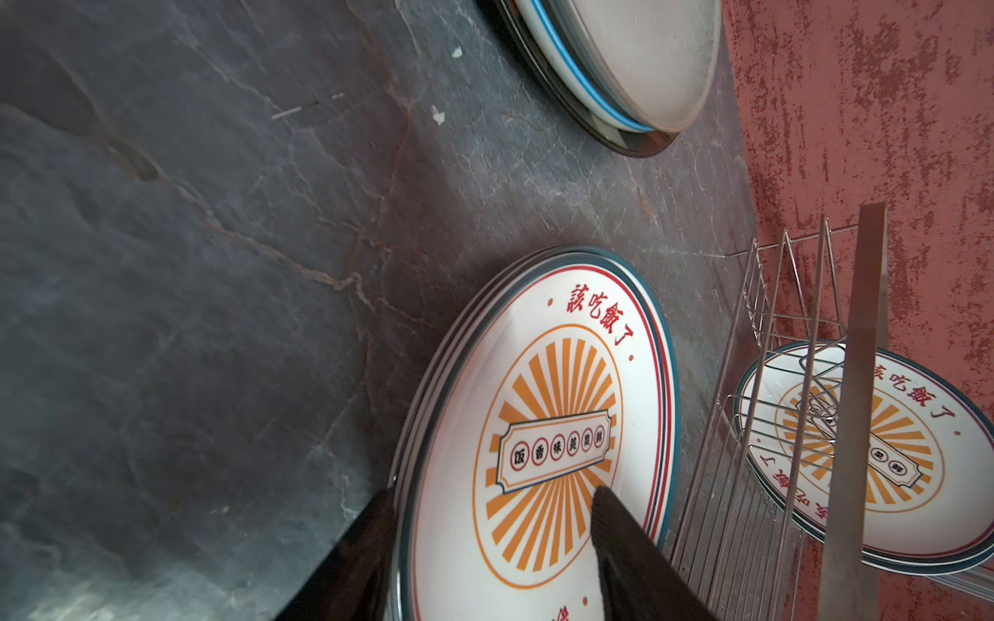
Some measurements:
- How would the gripper need to translate, in its own coordinates, for its tips to touch the dish rack seen at (716, 535)?
- right by 24.0 cm, down by 28.0 cm and forward by 16.6 cm
- What is the projected distance from the fingertips to the plate seen at (543, 404) along the approach direction?
- 6.3 cm
- The gripper needs to line up with the plate seen at (543, 404); what side-to-side move does that take?
- right by 2.5 cm
